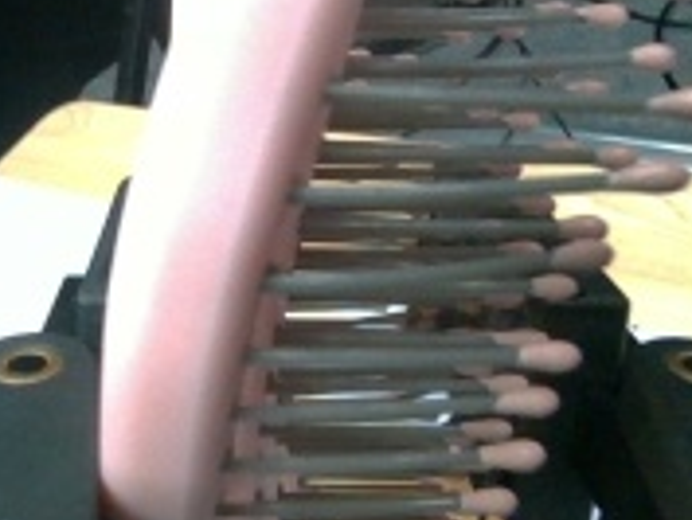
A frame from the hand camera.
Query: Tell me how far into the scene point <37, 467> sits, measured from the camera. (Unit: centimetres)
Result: 6.1 centimeters
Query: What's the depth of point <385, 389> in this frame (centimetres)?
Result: 7.4 centimeters
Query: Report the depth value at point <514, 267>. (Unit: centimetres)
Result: 7.3 centimeters
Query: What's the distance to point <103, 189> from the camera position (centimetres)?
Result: 44.9 centimeters
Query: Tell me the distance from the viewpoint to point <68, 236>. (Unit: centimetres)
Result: 41.6 centimeters
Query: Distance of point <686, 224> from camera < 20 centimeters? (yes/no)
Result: no
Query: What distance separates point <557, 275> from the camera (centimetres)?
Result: 7.6 centimeters
